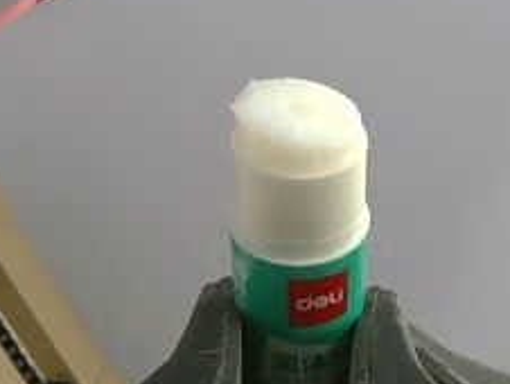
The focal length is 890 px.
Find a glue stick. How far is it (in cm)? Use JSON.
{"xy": [301, 138], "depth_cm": 10.9}
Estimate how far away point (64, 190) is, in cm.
84.7
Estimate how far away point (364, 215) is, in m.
0.122
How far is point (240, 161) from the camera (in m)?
0.114
